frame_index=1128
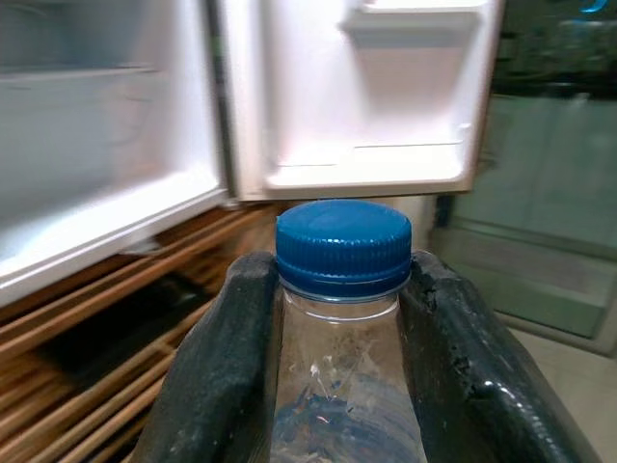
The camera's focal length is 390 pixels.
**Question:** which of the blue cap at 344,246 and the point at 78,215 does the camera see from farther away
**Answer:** the point at 78,215

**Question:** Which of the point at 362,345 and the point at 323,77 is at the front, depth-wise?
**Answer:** the point at 362,345

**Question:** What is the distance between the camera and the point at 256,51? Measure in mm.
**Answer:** about 506 millimetres

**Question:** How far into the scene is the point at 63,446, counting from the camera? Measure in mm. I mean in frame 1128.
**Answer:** about 486 millimetres

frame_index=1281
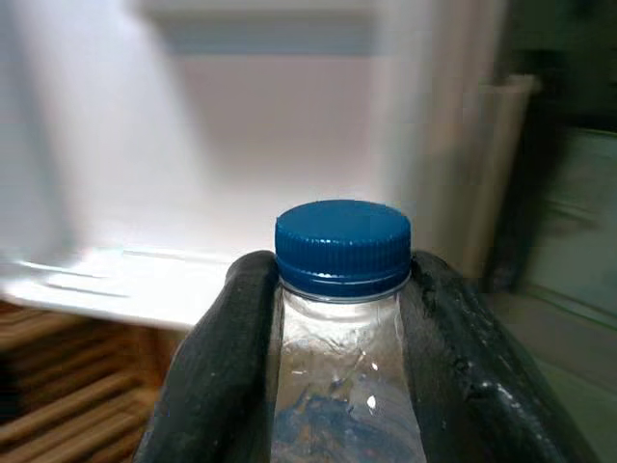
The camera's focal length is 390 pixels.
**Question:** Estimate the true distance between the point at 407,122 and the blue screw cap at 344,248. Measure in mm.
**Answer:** about 155 millimetres

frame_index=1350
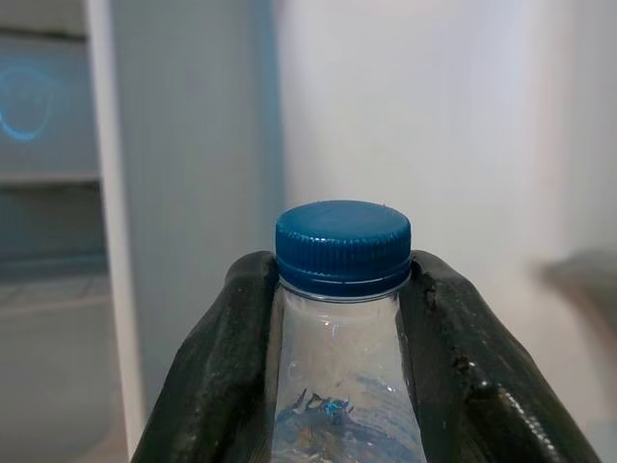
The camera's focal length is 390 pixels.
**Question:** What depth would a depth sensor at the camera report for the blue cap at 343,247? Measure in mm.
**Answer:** about 74 millimetres

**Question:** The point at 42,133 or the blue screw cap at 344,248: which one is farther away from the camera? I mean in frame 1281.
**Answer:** the point at 42,133

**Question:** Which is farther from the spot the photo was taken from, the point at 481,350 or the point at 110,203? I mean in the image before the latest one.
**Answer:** the point at 110,203

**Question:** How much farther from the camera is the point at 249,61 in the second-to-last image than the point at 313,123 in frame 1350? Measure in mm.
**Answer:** 103 millimetres

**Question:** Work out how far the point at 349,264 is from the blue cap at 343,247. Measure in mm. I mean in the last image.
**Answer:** about 4 millimetres

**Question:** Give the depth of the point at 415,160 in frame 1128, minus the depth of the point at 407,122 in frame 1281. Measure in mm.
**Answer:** 373 millimetres

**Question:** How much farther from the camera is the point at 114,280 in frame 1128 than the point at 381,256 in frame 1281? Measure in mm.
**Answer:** 396 millimetres

